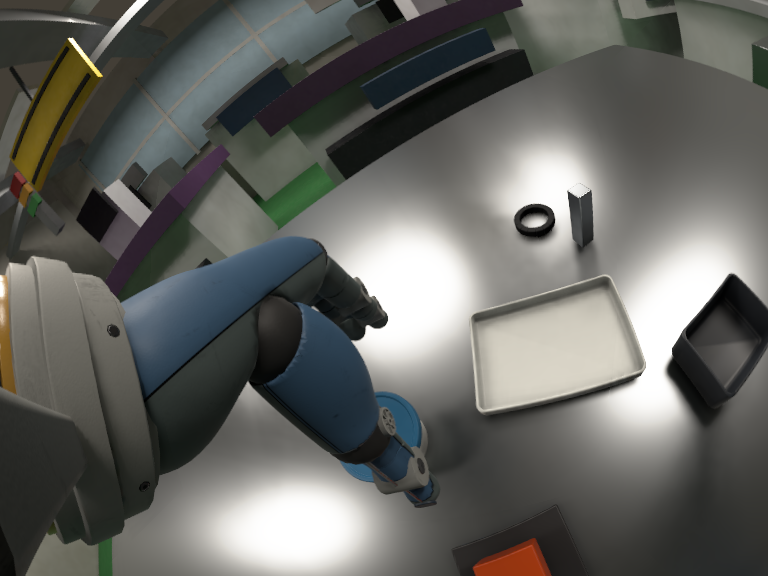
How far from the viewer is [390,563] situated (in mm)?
227

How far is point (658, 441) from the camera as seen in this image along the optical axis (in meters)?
0.170

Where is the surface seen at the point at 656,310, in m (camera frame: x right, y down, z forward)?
(0.314, 0.026, 0.241)

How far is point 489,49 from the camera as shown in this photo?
136.5 centimetres

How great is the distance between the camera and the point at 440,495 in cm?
26.0

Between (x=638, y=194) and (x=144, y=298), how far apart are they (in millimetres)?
561

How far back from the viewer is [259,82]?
3116 mm

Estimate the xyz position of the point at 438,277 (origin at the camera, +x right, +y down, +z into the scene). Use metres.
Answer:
(0.084, -0.016, 0.453)

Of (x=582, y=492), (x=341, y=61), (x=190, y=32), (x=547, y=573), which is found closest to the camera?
(x=547, y=573)

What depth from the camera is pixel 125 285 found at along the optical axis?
193.4 centimetres

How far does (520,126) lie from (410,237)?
1.371 feet

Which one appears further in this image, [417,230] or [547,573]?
[417,230]

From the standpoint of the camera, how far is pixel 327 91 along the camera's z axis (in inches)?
59.34

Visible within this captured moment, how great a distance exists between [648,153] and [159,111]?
6.491 meters

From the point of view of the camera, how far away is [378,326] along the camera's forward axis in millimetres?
311

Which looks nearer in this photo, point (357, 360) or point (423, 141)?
point (357, 360)

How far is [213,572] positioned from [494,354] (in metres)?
0.602

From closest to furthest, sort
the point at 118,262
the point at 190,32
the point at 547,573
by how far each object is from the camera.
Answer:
1. the point at 547,573
2. the point at 118,262
3. the point at 190,32

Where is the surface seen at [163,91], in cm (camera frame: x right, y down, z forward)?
(-403.0, -359.1, 352.2)

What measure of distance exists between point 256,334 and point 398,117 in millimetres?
1871

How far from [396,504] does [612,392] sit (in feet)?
0.863

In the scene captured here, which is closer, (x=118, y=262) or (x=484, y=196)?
(x=484, y=196)

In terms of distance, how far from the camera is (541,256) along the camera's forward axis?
375 millimetres
